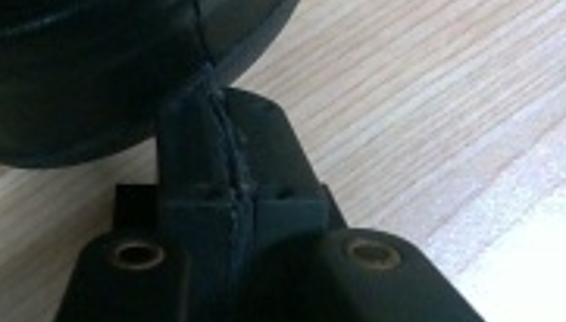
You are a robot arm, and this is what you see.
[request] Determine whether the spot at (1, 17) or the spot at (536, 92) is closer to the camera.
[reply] The spot at (1, 17)
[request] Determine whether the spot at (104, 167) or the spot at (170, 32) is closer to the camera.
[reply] The spot at (170, 32)
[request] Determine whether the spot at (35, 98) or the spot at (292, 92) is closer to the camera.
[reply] The spot at (35, 98)
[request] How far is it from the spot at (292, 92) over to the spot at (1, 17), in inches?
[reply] 2.8 inches
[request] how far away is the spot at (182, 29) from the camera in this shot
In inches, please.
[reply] 3.6 inches
